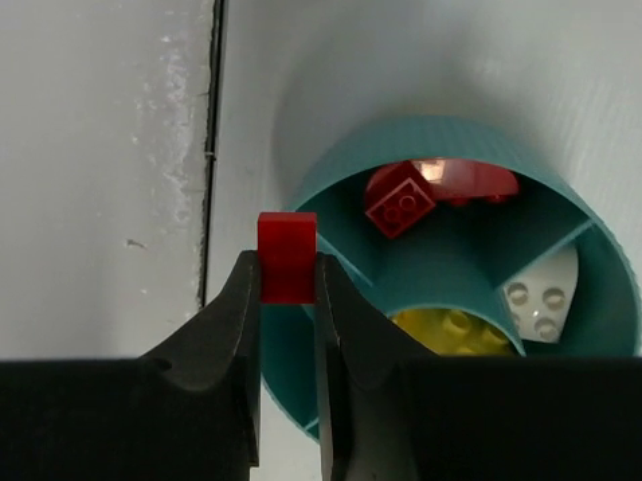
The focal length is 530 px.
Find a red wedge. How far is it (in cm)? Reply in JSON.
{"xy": [451, 183], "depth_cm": 21.3}
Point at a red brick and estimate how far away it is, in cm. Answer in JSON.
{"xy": [288, 247], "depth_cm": 14.1}
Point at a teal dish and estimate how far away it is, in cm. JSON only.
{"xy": [465, 133], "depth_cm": 20.6}
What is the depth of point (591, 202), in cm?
26.5
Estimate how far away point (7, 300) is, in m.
0.35
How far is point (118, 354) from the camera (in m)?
0.35
